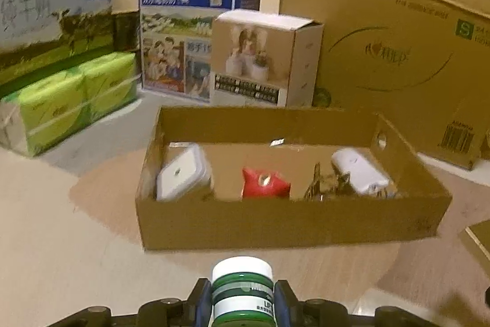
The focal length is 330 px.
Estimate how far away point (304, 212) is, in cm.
30.4
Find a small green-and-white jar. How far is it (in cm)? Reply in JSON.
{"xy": [242, 297], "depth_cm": 13.6}
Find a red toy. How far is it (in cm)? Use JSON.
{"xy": [264, 186], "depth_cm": 31.2}
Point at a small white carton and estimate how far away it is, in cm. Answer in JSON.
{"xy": [267, 58], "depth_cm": 43.2}
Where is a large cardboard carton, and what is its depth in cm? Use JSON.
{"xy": [401, 52], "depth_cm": 45.2}
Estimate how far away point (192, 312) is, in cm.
10.7
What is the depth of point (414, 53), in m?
0.442
